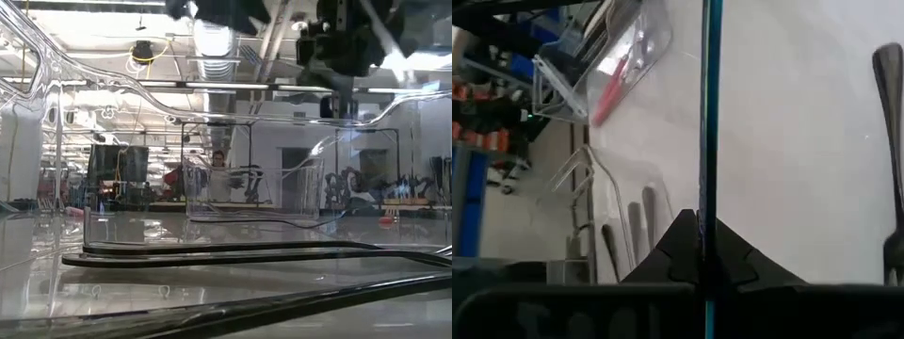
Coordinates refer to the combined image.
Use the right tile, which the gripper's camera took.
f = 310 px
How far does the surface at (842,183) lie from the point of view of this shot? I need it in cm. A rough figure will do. ~24 cm
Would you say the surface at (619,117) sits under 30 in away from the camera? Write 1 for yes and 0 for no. 1
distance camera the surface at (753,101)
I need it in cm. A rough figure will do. ~32 cm
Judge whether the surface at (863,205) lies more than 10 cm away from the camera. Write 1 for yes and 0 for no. 1
